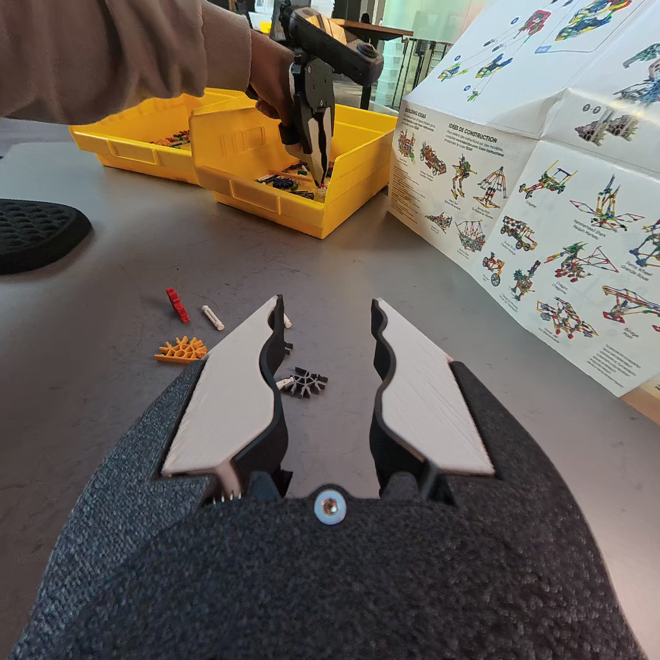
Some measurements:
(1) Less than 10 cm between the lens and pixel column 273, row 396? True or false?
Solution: True.
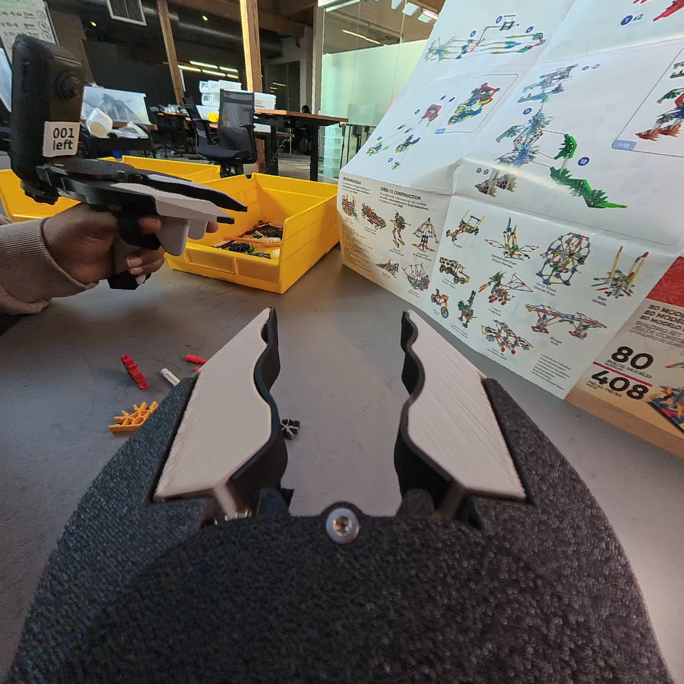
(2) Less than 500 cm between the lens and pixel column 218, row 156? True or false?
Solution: True.
